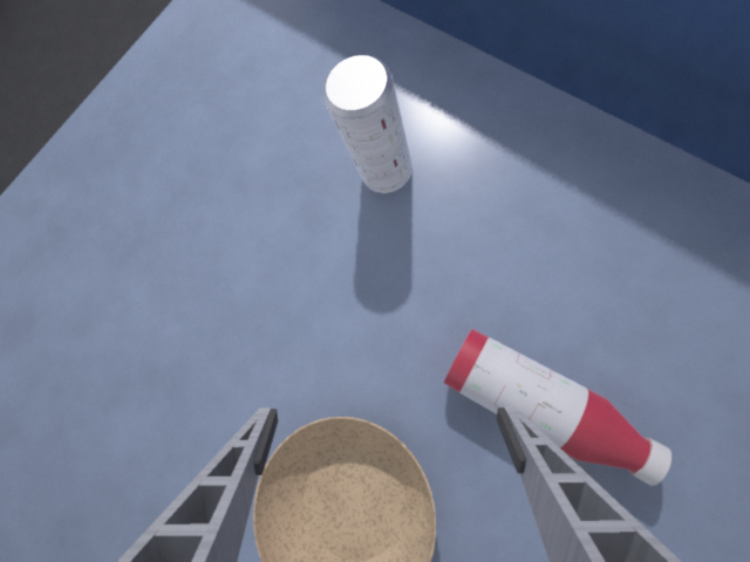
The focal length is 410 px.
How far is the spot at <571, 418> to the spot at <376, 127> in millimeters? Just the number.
257

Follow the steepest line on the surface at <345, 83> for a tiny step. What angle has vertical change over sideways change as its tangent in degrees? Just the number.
0

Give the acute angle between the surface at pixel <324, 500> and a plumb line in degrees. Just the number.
90

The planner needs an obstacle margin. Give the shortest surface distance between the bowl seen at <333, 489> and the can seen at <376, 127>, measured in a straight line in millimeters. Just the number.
215

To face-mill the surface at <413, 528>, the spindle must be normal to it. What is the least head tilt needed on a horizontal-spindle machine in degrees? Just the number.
45

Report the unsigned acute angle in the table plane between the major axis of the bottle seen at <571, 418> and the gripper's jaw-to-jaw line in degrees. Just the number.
30

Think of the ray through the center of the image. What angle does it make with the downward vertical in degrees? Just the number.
18

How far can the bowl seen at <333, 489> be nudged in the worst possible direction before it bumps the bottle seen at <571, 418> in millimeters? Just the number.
57

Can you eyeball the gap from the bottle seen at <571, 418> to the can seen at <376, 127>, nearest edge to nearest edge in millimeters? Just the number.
159

